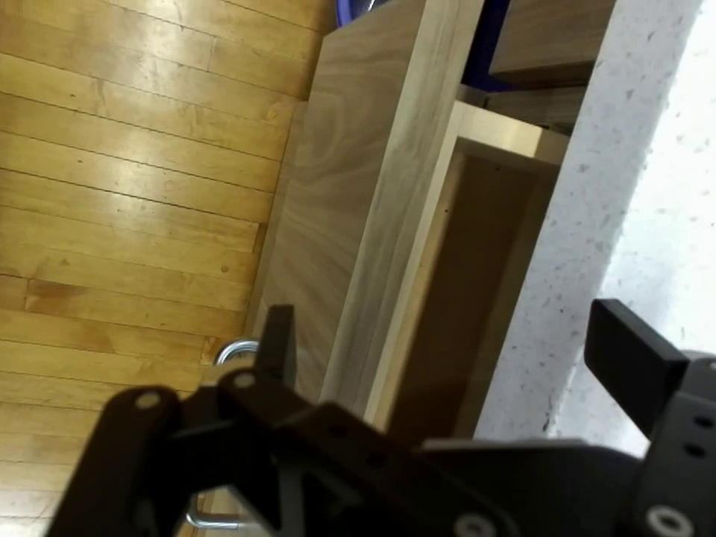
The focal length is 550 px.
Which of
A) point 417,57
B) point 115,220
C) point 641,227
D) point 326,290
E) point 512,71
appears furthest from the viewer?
point 115,220

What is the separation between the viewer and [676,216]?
0.573 ft

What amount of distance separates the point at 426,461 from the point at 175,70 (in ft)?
3.240

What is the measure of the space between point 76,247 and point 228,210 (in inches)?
10.88

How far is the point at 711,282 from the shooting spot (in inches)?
7.36

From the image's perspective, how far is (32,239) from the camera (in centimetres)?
93.5

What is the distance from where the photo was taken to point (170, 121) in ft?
3.141

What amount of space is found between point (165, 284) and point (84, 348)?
0.191m

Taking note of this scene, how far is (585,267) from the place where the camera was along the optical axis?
17.6 centimetres

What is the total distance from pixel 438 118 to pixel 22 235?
3.114 feet

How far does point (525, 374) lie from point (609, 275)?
4.4cm

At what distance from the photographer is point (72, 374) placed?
1.016 m

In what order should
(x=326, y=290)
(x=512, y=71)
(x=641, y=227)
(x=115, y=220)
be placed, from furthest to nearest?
1. (x=115, y=220)
2. (x=512, y=71)
3. (x=326, y=290)
4. (x=641, y=227)

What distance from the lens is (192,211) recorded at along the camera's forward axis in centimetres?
100.8

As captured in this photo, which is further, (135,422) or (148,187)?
(148,187)

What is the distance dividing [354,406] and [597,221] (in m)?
0.114

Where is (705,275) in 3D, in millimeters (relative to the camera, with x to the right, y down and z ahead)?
(115, 2, 185)

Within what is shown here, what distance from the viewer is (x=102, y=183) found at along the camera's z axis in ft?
3.115

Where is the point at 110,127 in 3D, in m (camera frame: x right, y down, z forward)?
(-0.429, -0.243, 0.930)

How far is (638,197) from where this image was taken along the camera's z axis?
0.167 m

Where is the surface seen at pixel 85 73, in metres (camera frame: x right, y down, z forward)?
(-0.455, -0.326, 0.898)

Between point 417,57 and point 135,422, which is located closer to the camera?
point 135,422

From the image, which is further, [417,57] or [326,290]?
[326,290]
